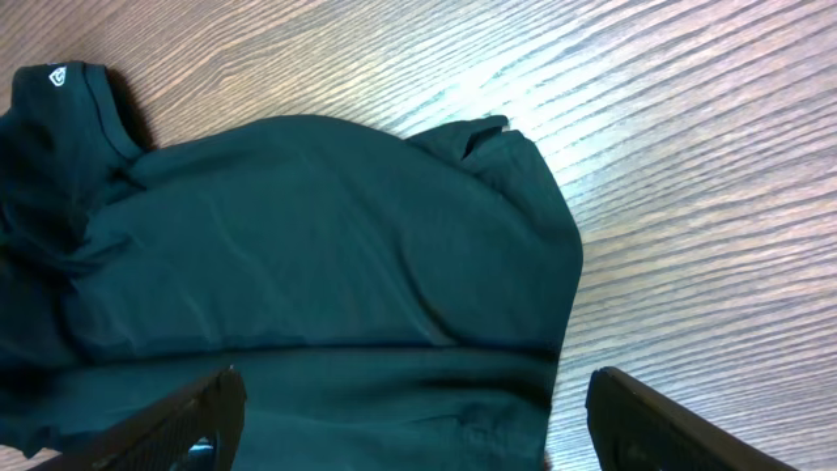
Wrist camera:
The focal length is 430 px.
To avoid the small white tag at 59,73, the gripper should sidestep right.
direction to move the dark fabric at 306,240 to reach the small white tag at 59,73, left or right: left
